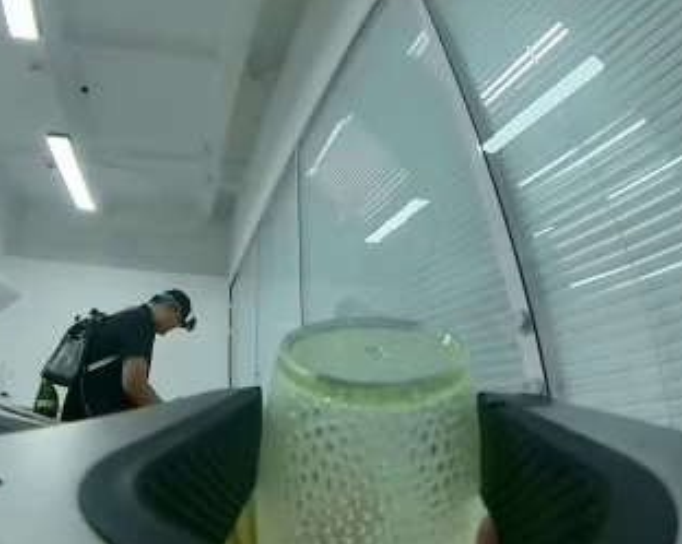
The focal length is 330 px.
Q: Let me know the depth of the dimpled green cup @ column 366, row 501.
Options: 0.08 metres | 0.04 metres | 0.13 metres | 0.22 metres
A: 0.08 metres
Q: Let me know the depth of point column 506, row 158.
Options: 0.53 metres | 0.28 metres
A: 0.53 metres
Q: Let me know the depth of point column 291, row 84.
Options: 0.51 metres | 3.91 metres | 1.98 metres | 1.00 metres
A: 1.98 metres
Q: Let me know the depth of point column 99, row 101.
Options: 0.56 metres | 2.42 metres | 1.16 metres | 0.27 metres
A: 2.42 metres
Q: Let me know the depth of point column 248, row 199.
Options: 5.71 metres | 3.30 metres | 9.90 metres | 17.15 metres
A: 3.30 metres
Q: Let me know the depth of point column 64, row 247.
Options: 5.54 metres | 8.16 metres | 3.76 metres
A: 3.76 metres
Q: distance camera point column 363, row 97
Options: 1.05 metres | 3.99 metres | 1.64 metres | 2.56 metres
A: 1.05 metres
